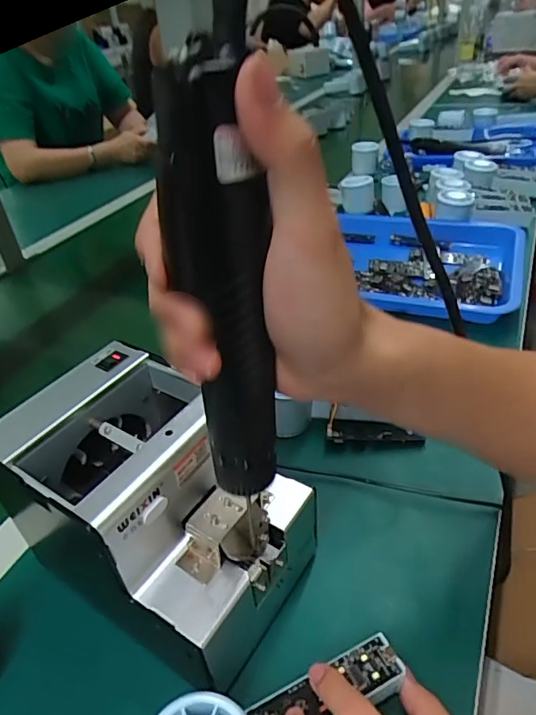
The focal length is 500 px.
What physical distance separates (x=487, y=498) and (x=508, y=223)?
525 millimetres

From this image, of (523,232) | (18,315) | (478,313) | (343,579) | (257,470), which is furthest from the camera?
(18,315)

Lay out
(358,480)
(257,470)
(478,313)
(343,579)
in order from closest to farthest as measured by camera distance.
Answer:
(257,470) → (343,579) → (358,480) → (478,313)

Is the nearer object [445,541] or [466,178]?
[445,541]

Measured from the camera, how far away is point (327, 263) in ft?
0.587

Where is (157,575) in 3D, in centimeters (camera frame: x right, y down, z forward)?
(-6.7, 13.1, 30.1)

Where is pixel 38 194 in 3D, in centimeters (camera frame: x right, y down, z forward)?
(-60.1, -42.6, 130.7)

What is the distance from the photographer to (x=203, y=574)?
30.1 centimetres

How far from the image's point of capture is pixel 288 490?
13.77 inches

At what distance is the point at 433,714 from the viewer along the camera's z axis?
28.2 centimetres

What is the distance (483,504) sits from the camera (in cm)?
40.4

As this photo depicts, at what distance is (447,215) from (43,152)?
102.6 centimetres

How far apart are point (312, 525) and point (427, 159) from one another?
0.990 m

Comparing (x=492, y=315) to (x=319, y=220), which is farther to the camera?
(x=492, y=315)

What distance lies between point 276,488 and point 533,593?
0.616 m

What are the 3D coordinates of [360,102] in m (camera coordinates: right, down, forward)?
(0.376, -1.035, 2.030)

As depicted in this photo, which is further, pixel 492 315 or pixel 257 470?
pixel 492 315

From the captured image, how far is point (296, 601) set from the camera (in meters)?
0.366

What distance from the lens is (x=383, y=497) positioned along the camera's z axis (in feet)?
1.390

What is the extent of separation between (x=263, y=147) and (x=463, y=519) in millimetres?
357

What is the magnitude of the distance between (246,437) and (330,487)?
214 mm

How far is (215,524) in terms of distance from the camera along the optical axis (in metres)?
0.301

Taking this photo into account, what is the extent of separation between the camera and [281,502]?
0.349 m
